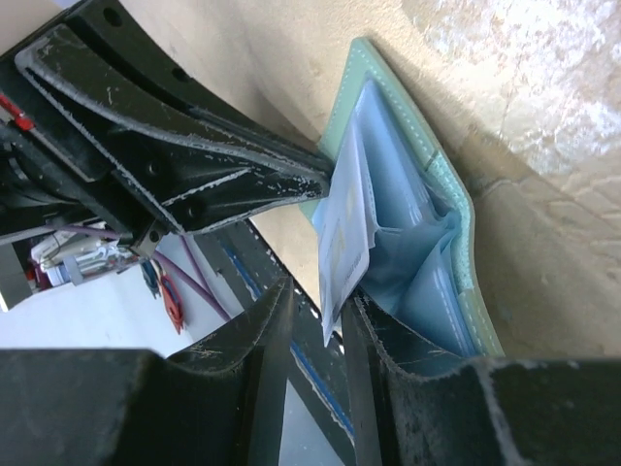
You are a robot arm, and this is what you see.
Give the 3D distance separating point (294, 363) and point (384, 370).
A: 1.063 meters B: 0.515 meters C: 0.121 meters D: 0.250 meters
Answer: D: 0.250 meters
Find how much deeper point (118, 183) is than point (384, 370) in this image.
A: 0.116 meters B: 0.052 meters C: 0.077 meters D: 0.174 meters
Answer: A: 0.116 meters
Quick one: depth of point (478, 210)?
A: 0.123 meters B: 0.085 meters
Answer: A: 0.123 meters
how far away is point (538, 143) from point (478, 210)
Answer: 0.029 meters
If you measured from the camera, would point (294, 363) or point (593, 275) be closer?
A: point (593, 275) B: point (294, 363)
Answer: A: point (593, 275)
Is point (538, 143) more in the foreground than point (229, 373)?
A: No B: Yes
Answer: A: No
